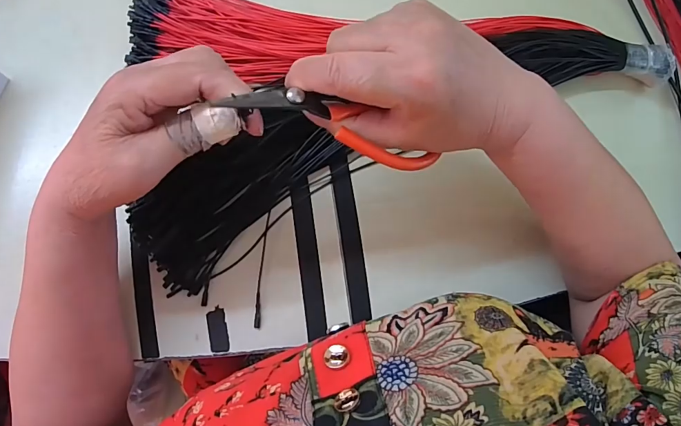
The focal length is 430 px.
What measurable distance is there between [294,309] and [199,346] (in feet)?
0.252

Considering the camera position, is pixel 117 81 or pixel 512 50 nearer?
pixel 117 81

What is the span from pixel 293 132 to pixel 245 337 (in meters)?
0.155

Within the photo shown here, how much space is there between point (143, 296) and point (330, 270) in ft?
0.473

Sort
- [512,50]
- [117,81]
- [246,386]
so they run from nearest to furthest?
[117,81], [246,386], [512,50]

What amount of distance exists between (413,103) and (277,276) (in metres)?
0.175

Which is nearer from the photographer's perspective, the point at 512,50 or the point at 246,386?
the point at 246,386

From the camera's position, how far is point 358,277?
31.2cm

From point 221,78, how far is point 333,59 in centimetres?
5.3

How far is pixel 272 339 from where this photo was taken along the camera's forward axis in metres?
0.297

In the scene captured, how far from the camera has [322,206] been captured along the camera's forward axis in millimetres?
318

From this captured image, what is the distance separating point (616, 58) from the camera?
1.099 feet

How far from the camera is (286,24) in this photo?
328 mm

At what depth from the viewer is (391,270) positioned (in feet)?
1.034

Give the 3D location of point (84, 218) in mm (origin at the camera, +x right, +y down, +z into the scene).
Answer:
(-138, 3, 200)

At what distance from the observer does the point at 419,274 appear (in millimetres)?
319

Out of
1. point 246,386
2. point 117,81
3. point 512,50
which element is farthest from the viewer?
point 512,50

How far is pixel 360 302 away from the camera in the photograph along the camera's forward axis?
308mm

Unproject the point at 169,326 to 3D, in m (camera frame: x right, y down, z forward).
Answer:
(-0.126, 0.086, 0.291)

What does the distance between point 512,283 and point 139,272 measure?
11.63 inches

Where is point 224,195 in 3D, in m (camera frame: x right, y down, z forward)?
(-0.082, -0.012, 0.294)

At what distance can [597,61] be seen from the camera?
0.332 m
